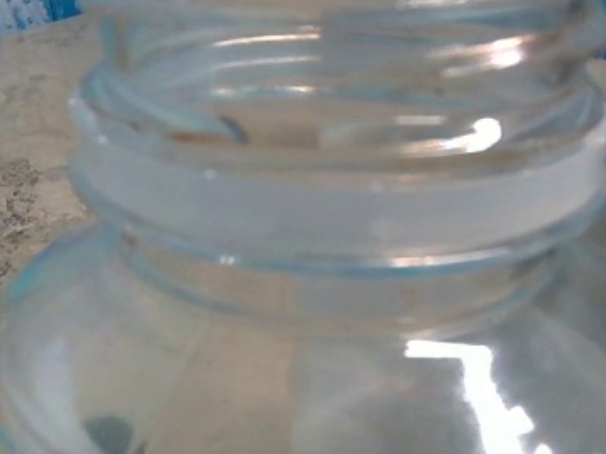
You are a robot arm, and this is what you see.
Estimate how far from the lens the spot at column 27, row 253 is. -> about 28.3 cm
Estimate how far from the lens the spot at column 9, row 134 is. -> about 39.3 cm
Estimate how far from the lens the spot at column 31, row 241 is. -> about 29.1 cm
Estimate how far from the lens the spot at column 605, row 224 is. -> about 30.2 cm
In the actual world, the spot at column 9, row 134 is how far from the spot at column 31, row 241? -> about 13.1 cm
